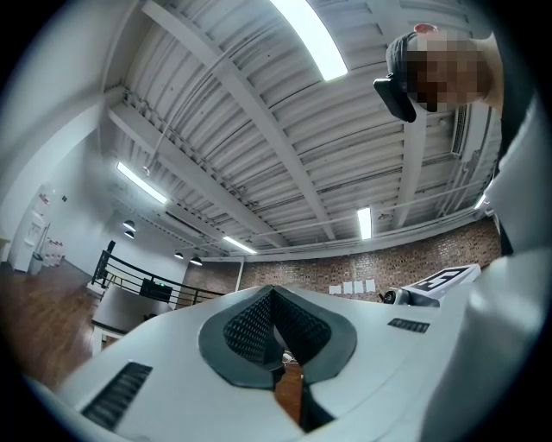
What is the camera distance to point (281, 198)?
2686mm

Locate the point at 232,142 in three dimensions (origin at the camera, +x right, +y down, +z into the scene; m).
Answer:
(-0.604, -1.119, 1.743)

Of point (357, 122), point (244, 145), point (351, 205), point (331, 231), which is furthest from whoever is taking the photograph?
point (331, 231)

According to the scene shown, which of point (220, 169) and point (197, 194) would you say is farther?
point (197, 194)

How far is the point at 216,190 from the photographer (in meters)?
2.434

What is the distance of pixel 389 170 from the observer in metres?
1.689

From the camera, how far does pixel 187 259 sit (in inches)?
270.57

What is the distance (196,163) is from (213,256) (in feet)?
18.636

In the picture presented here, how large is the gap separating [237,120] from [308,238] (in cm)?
368.1

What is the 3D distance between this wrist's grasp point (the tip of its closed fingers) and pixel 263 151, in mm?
2012

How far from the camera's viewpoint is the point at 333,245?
3437 mm

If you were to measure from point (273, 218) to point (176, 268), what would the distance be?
6.964m

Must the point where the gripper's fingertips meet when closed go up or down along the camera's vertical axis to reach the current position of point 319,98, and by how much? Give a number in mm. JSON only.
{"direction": "up", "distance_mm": 1411}

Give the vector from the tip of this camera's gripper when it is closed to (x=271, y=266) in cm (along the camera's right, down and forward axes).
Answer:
(-6.7, 171.9, 436.1)

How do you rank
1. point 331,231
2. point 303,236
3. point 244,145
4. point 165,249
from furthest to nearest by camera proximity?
point 165,249 → point 303,236 → point 331,231 → point 244,145

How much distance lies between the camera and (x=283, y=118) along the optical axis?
4.625 ft

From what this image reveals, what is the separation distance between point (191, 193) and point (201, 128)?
177.7 centimetres

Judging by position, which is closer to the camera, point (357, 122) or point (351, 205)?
point (357, 122)

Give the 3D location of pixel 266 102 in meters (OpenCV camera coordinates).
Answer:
(-0.070, -1.366, 1.253)

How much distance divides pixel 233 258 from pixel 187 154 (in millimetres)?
4745

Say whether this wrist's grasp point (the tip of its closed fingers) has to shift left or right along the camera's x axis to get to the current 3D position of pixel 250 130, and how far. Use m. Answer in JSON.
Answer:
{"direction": "left", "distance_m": 0.313}

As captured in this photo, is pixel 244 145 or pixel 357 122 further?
pixel 244 145

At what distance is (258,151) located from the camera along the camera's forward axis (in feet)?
6.036

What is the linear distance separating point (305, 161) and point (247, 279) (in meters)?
4.540

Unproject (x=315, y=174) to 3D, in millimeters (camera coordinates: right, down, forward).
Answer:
(713, -709, 2077)

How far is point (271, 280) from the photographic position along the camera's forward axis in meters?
4.140

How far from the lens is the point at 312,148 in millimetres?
1706
